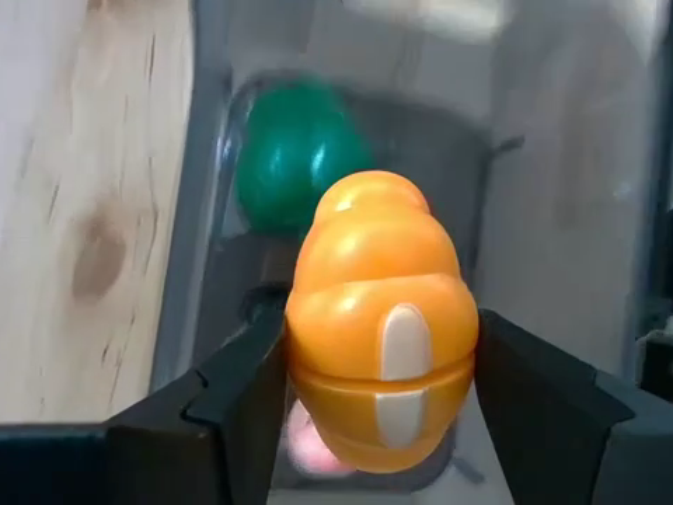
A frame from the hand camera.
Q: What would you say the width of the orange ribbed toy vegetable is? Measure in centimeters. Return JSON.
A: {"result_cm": 4.0}
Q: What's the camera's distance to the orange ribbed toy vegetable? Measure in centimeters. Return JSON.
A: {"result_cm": 8.8}
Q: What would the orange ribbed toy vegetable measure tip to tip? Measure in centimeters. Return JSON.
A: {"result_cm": 6.9}
